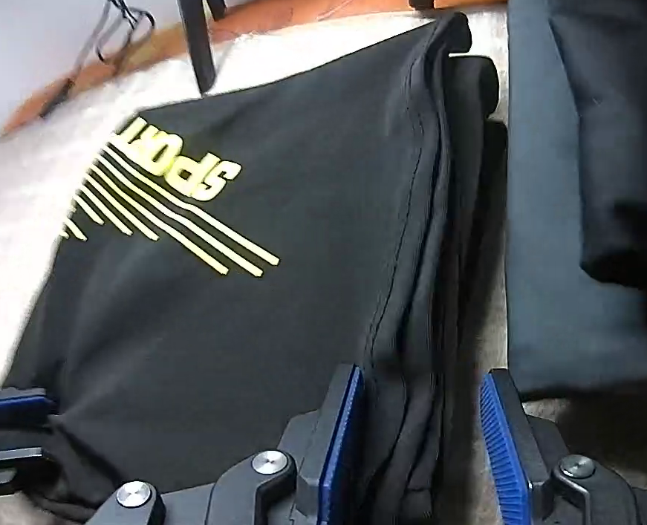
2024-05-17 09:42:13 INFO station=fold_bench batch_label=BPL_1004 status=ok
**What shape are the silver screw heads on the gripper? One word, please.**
Round

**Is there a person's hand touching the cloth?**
No, only gripper parts are near it.

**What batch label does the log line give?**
BPL_1004

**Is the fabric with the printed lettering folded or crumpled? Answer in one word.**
Folded

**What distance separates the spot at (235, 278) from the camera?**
0.16 m

